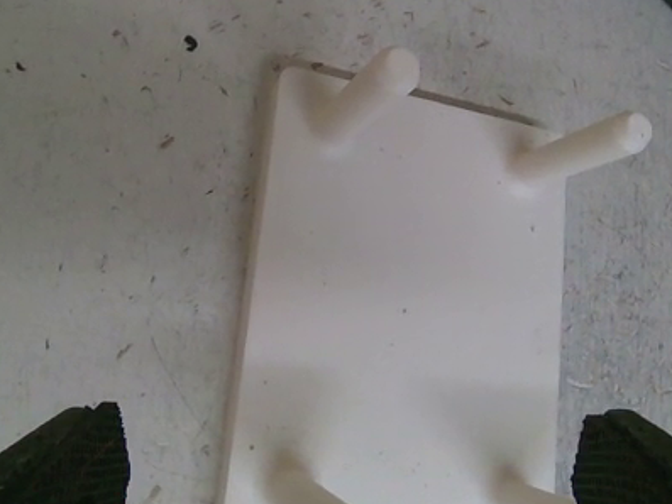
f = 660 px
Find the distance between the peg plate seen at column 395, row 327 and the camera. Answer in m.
0.230m

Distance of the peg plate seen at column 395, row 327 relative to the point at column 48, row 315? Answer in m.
0.112m

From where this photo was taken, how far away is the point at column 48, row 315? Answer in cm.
20.6cm

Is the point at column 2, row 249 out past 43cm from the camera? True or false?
False

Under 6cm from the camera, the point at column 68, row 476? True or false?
False

